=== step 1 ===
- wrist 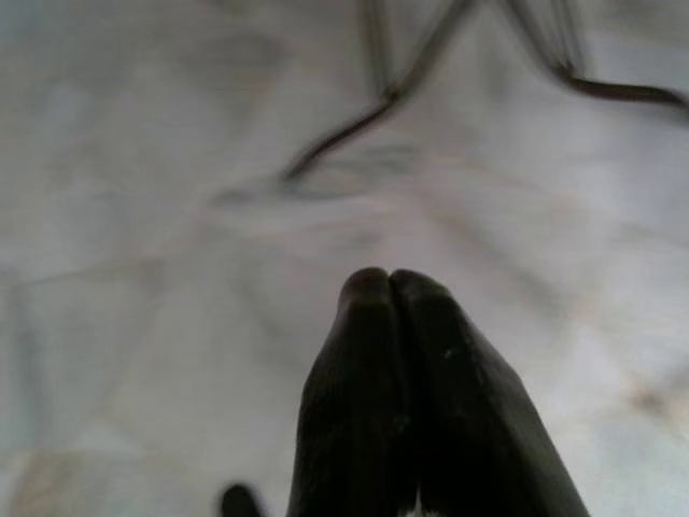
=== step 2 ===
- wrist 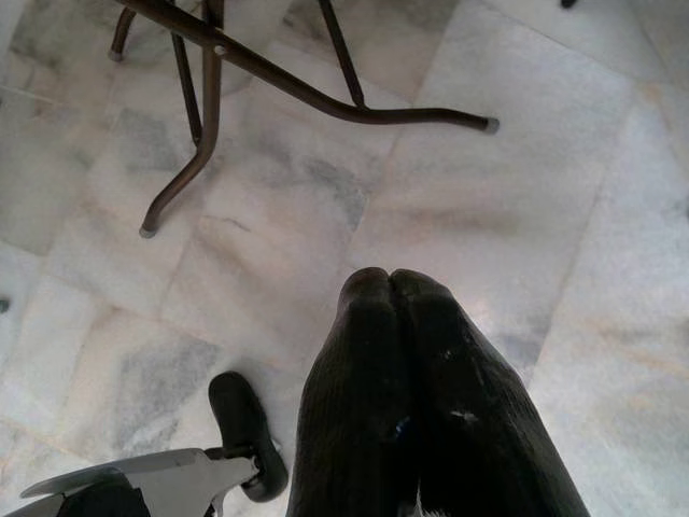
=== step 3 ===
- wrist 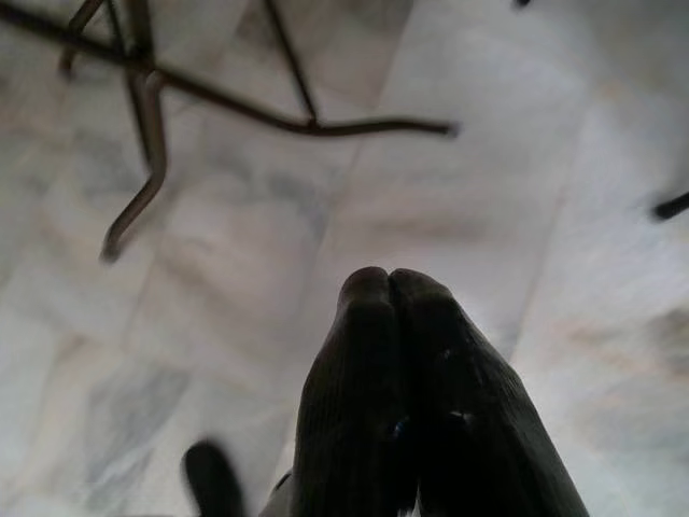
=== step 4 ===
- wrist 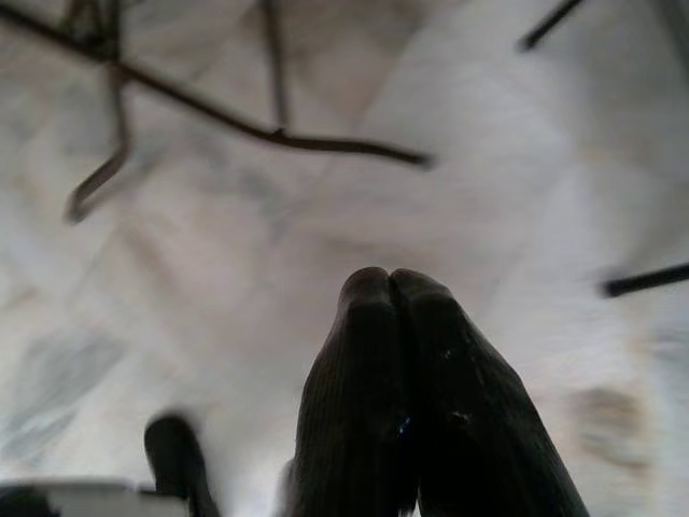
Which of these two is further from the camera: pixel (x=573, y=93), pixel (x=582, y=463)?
pixel (x=573, y=93)
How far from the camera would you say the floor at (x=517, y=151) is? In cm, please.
77.0cm
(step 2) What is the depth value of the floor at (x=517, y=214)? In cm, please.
68.0cm
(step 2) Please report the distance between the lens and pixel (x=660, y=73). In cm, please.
69.8cm
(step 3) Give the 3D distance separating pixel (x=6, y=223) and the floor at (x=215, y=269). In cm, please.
46.9cm
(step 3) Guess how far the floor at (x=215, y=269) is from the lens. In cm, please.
72.6cm
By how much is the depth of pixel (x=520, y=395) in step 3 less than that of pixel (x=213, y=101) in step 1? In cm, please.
77.7cm
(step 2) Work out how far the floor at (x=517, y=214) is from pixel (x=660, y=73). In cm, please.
33.3cm
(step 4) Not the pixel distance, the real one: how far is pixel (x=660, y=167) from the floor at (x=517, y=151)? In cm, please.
26.3cm
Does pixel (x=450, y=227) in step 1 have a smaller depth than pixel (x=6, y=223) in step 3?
yes
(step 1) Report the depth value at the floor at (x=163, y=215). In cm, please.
82.1cm
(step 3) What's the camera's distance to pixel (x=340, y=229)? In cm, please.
70.0cm
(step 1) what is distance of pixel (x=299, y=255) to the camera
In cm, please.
76.4cm
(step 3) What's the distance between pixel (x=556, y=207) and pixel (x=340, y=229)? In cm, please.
33.9cm
